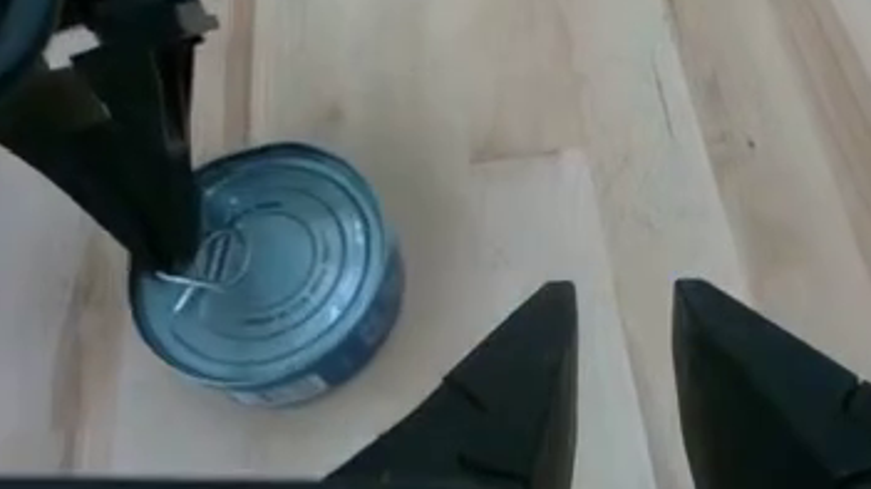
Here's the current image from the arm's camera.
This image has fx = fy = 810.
1. is the low round tin can thinner than 2 in across
Return a boolean.
False
2. Checking: how far is the low round tin can from my camera right now? Roughly is fine.
About 10 in
